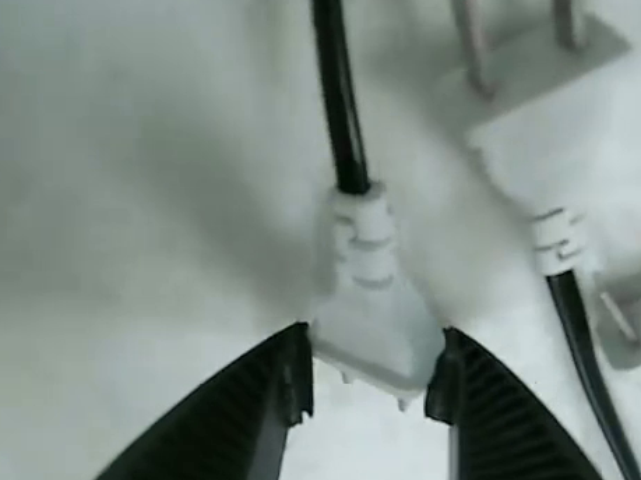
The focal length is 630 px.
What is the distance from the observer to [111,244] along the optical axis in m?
0.120

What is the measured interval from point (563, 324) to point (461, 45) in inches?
2.27

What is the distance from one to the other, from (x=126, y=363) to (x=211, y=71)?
70 mm

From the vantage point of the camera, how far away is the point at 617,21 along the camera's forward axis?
0.281ft

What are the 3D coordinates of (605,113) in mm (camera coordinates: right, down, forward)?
(42, -19, 91)

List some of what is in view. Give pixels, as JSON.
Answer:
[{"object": "held plug", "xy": [374, 307]}]

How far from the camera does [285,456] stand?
0.151 metres

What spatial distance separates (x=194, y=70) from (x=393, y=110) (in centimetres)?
3.1

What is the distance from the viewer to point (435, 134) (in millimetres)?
99

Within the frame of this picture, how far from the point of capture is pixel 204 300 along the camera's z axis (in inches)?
4.94

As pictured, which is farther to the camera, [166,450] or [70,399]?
[70,399]

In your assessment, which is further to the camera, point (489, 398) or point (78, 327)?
point (78, 327)

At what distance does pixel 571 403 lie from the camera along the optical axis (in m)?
0.130

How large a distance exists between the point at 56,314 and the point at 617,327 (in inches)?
4.33

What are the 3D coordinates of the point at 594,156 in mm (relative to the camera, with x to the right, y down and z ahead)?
(42, -13, 95)

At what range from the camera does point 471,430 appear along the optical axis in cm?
9.7

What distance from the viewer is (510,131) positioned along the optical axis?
9.3 centimetres

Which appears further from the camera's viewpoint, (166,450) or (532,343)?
(532,343)
